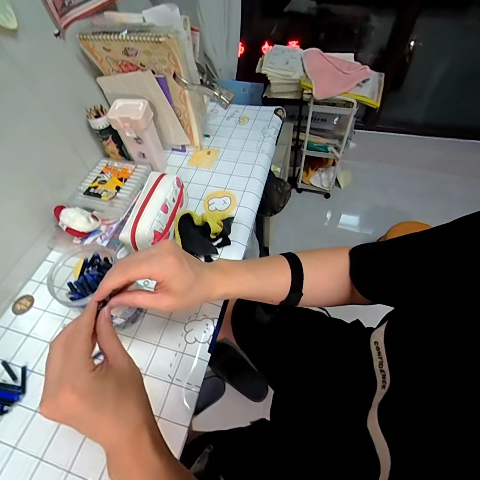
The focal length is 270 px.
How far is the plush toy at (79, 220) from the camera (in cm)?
57.6
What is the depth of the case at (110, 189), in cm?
65.8
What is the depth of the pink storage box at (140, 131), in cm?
65.4
